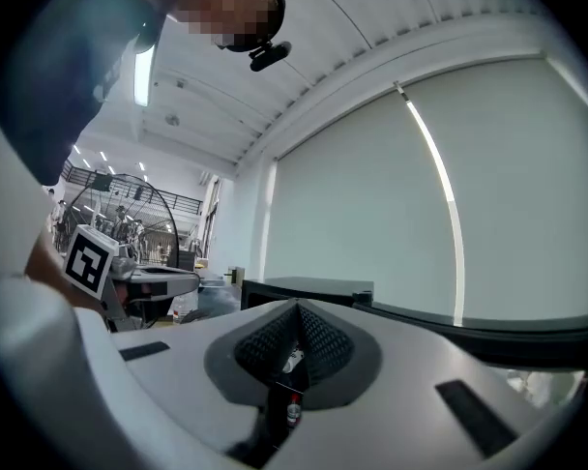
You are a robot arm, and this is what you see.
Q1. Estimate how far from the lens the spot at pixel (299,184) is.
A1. 1.65 meters.

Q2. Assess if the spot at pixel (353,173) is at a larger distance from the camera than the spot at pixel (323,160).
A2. No.

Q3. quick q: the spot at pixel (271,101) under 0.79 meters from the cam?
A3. No.

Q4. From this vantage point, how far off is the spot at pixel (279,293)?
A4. 0.41 meters.

